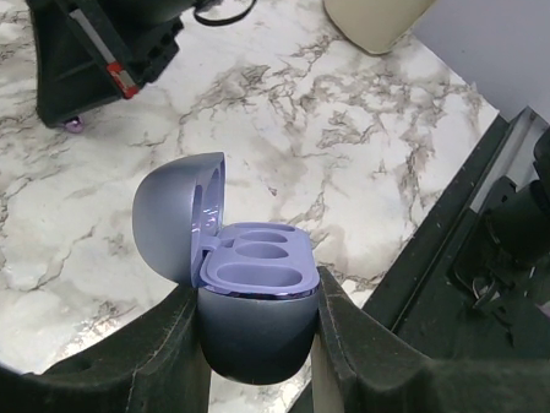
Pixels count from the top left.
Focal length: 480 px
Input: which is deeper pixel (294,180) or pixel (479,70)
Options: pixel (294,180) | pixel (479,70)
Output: pixel (479,70)
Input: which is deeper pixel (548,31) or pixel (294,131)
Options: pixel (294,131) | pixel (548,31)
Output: pixel (548,31)
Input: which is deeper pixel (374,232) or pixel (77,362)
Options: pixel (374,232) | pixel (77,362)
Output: pixel (374,232)
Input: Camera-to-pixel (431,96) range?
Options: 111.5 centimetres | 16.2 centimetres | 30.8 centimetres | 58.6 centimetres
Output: 58.6 centimetres
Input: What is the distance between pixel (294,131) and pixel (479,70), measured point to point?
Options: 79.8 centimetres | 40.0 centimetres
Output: 40.0 centimetres
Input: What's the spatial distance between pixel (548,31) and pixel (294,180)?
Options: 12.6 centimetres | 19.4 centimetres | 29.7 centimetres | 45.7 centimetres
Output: 45.7 centimetres
